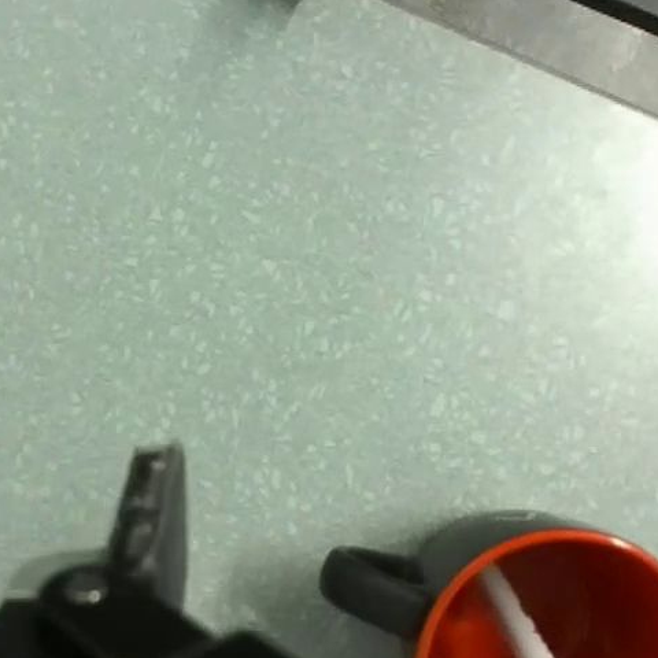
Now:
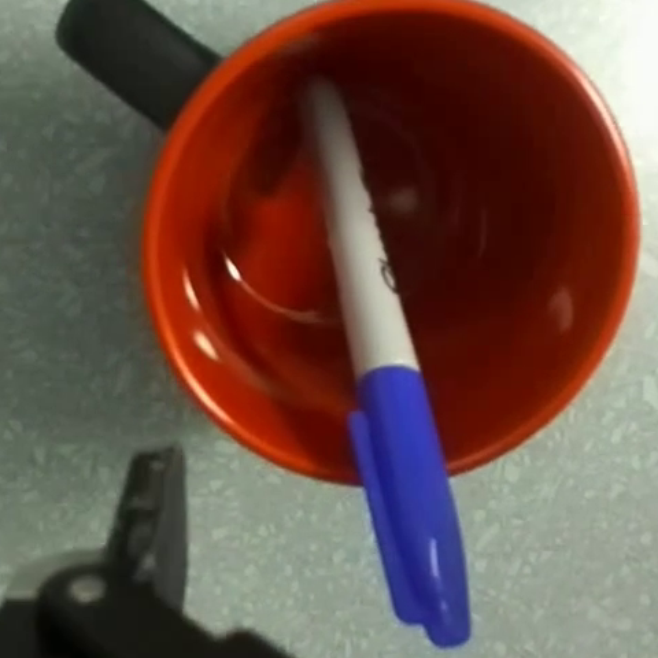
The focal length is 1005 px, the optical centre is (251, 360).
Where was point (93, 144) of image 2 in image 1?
[341, 610]
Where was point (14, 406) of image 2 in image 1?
out of view
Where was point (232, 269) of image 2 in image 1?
out of view
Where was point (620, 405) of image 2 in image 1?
out of view
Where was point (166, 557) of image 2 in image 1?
on the gripper
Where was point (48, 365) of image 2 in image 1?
out of view
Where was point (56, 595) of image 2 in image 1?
on the gripper
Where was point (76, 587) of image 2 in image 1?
on the gripper
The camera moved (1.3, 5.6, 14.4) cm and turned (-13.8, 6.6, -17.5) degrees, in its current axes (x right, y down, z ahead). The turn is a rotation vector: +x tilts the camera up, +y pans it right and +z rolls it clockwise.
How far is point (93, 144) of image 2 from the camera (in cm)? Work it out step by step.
Match in image 1: (341, 610)
Lens distortion: small
With the camera's turn undone = (341, 610) rotated by (13.8, -6.6, 17.5) degrees = (185, 364)
Disparity in y = 364 − 144 = 220 px
Pixels from centre = 364 − 360 = 4 px
Depth = (focal length × move down − pixels from centre × move ahead) / disparity = (1005 × 5.6 − 4 × 14.4) / 220 = (5628 − 57.6) / 220 = 5570.4 / 220 = 25.3 cm
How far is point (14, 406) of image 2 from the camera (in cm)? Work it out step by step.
Match in image 1: out of view, so can't triangulate
Depth by eye ≈ 27.2 cm
